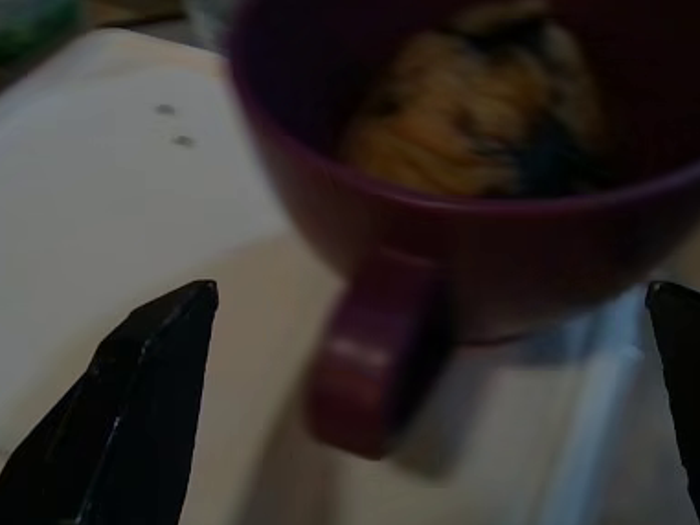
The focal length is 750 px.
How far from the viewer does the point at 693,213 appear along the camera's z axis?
0.422 ft

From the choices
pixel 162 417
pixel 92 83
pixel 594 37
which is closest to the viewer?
pixel 162 417

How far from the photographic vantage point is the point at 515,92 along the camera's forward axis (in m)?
0.174

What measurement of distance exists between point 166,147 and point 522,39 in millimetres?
123

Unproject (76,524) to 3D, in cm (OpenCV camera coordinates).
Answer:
(-2.4, 2.2, 6.7)

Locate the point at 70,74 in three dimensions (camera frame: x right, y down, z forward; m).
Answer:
(-0.104, -0.071, 0.280)

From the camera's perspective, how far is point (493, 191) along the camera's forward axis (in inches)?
6.40

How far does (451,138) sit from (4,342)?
0.120 meters

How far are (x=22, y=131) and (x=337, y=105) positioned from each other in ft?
0.413

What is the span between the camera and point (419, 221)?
0.389ft

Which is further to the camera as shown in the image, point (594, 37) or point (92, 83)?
point (92, 83)

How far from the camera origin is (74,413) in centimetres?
7.8

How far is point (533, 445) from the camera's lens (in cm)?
16.2

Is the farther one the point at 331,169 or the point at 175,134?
the point at 175,134

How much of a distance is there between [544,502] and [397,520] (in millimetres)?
30

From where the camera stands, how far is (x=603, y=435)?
167 mm

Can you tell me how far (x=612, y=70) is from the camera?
19.0cm

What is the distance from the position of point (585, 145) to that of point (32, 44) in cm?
27.1

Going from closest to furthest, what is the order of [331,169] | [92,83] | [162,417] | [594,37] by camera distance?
[162,417] < [331,169] < [594,37] < [92,83]

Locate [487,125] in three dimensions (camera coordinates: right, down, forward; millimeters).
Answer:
(32, -32, 170)

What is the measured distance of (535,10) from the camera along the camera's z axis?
187 millimetres

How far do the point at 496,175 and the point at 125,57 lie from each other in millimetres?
178

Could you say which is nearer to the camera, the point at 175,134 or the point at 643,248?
the point at 643,248
